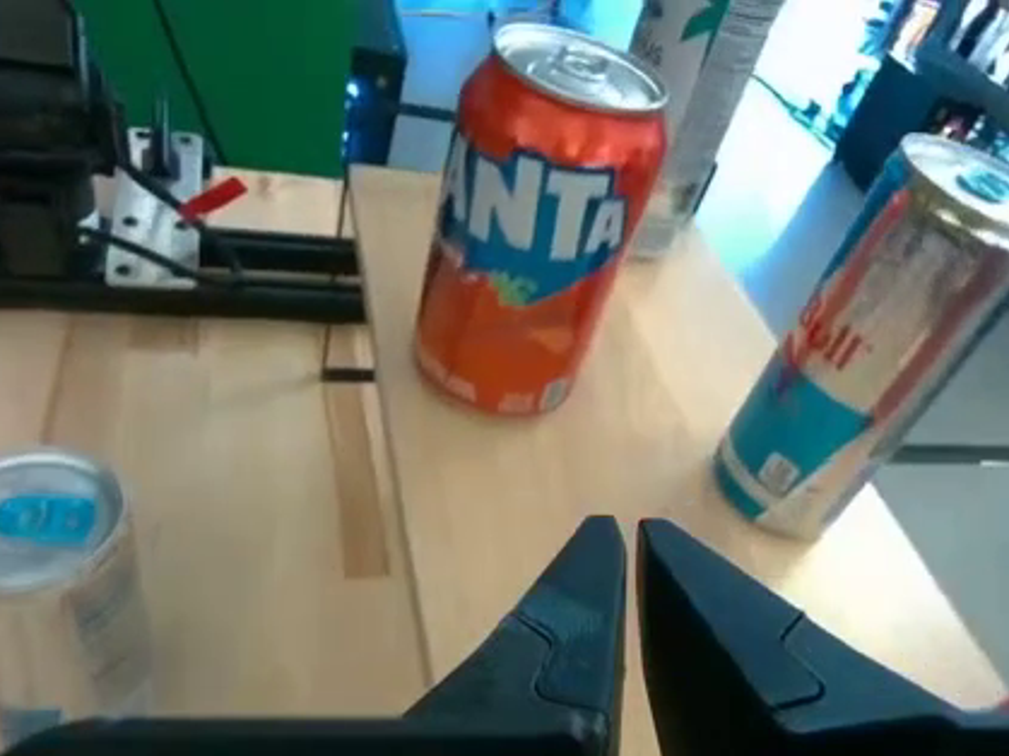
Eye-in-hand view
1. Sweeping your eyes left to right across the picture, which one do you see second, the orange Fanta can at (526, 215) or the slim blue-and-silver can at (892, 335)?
the slim blue-and-silver can
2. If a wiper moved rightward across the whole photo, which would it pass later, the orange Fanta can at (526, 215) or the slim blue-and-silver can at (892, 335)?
the slim blue-and-silver can
